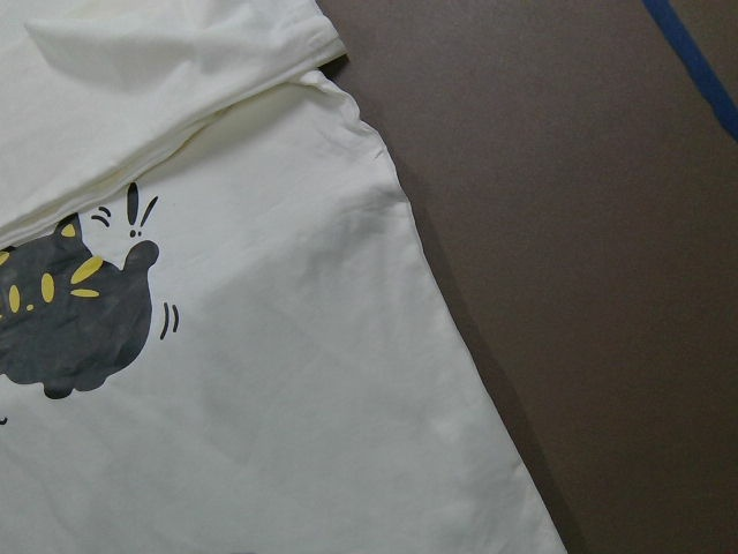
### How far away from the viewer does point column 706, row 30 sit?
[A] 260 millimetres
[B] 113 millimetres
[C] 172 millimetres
[A]

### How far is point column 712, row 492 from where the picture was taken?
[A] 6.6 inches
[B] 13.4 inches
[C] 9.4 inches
[C]

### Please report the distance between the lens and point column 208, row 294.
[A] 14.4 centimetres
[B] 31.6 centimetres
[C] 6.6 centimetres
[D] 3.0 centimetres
[B]

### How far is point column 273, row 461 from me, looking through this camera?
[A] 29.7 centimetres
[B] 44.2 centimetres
[A]

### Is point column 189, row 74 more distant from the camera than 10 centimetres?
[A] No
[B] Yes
[B]

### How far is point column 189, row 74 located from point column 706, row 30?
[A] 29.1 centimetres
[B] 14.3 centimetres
[A]

